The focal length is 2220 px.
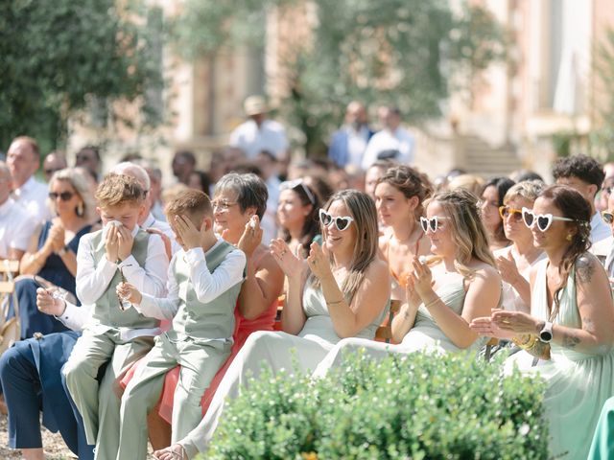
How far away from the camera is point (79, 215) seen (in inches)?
592

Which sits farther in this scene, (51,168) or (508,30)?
(508,30)

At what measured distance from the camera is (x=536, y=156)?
148 ft

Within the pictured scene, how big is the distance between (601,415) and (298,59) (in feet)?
120

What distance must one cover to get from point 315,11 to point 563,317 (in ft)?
116

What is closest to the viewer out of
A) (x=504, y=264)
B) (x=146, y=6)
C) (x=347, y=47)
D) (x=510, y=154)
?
(x=504, y=264)

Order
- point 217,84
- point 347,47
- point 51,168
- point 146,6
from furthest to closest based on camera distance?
point 217,84
point 347,47
point 146,6
point 51,168

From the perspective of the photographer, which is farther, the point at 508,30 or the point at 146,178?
the point at 508,30

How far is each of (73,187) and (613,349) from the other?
19.0ft

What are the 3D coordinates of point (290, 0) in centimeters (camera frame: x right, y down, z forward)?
(-34, -472, 4562)

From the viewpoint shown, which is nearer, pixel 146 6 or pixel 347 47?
pixel 146 6

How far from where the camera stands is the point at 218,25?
47375 millimetres

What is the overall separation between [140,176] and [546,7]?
129ft

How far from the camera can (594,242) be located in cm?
1369

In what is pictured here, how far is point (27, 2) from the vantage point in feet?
78.8

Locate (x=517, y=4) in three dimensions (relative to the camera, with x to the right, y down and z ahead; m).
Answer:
(5.06, -5.43, 53.41)

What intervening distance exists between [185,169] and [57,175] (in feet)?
28.4

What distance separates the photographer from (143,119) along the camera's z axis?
1143 inches

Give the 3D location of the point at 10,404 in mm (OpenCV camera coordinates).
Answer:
(-1668, 983, 12477)

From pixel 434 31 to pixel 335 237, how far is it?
32.8 meters

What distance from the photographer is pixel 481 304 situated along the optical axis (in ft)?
36.6

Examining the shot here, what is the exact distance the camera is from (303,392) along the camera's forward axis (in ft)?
27.6

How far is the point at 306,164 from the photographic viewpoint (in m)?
24.9
